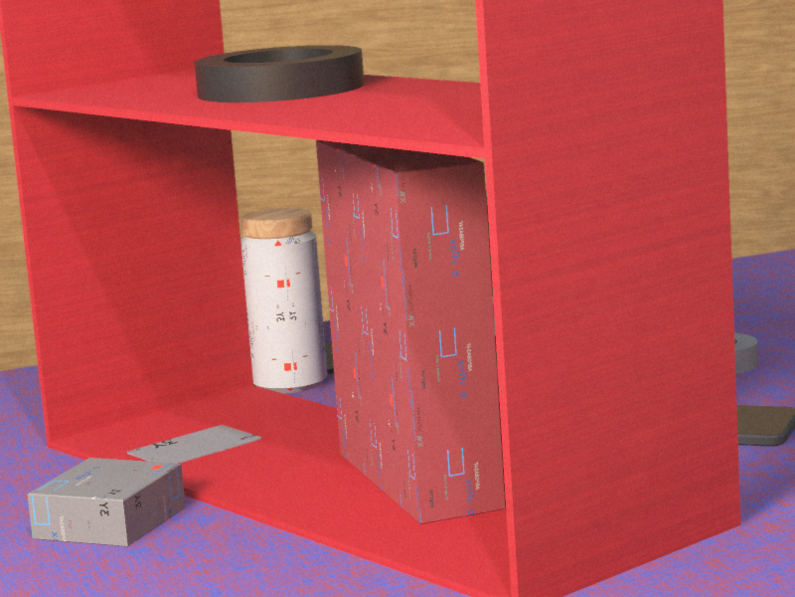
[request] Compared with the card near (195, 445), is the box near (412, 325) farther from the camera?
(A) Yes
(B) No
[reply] (B)
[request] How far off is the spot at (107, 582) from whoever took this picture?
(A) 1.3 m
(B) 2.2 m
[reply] (A)
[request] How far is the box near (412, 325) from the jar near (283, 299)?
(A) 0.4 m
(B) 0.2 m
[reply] (A)
